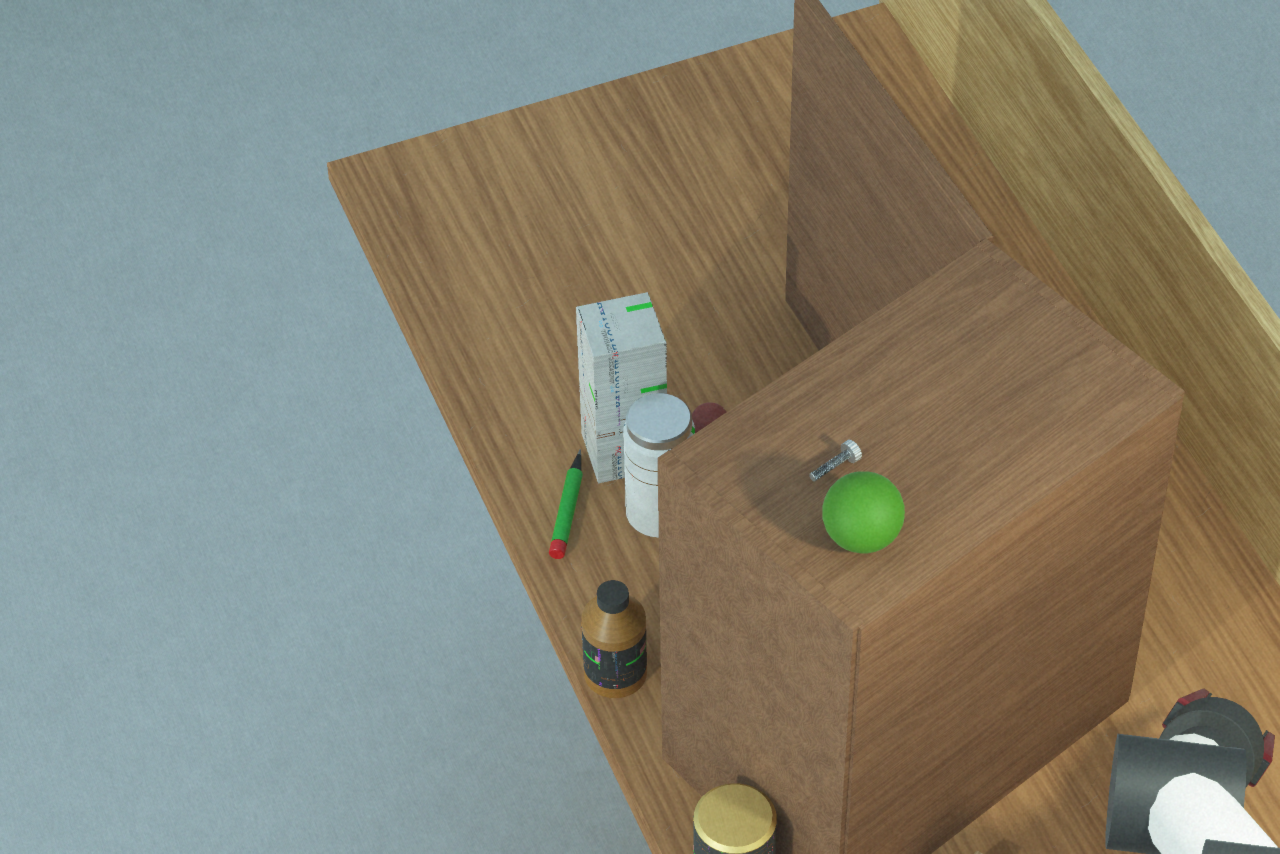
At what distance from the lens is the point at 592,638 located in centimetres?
294.2

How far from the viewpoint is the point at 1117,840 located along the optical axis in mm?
2502

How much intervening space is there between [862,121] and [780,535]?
21.47 inches

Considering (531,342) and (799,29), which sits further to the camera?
(531,342)

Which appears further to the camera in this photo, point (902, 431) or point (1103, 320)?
point (1103, 320)

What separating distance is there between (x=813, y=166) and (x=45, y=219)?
1701 millimetres

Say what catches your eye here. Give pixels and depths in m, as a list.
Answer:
- ball [863,512]: 2.504 m
- box [616,373]: 3.056 m

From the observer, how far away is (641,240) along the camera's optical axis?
3.397m

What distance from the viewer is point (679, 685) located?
2.834 metres

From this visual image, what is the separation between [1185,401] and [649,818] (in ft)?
2.336

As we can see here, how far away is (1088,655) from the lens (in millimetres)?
2856

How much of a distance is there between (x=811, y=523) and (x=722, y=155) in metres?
0.985

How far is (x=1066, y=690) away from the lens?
2.870m

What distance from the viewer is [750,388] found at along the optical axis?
3256 mm

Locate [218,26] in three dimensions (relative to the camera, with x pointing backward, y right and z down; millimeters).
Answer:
(-4734, -637, -605)

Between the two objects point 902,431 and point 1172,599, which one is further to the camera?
point 1172,599

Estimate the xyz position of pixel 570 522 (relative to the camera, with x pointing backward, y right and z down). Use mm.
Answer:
(-3129, -69, 95)

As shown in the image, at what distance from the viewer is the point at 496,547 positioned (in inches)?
160.44
